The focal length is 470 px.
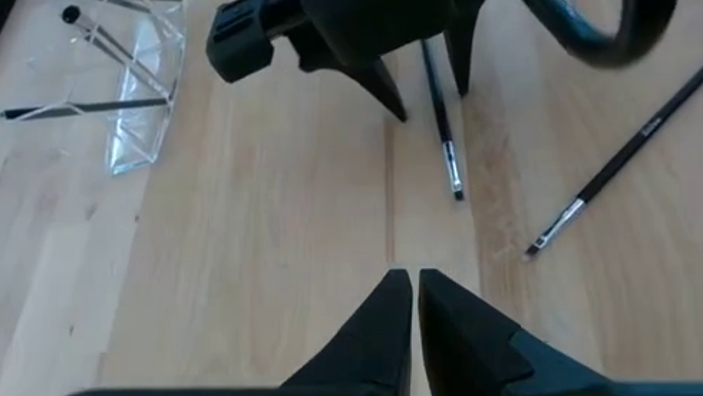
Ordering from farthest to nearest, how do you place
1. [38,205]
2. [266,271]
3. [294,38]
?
[38,205] → [266,271] → [294,38]

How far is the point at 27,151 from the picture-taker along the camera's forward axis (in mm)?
429

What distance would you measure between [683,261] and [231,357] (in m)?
0.224

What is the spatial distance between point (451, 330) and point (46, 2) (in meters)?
0.659

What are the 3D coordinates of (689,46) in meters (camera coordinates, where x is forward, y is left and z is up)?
(0.229, -0.171, 0.077)

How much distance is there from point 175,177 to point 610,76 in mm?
283

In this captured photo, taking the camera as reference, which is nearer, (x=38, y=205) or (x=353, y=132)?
(x=353, y=132)

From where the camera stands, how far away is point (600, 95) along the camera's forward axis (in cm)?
23.7

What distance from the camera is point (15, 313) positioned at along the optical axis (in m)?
0.340

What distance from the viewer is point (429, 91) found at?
28.1cm

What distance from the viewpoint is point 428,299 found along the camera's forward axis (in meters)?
0.092

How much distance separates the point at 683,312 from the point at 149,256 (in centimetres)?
29.9

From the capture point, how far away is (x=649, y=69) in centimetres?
23.3

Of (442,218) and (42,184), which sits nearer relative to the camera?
(442,218)

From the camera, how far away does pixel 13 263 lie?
36.7 cm

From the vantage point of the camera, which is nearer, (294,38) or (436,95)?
(294,38)

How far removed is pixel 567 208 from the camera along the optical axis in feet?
0.714

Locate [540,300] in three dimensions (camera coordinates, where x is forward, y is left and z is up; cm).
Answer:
(20.6, -8.5, -4.6)

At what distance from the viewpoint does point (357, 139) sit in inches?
11.26

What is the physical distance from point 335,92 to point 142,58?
217 millimetres

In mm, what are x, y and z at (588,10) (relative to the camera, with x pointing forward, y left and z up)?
(261, -136, 107)

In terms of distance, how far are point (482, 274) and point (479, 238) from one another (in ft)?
0.061

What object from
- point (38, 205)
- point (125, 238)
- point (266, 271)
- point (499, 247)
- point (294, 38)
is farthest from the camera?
point (38, 205)
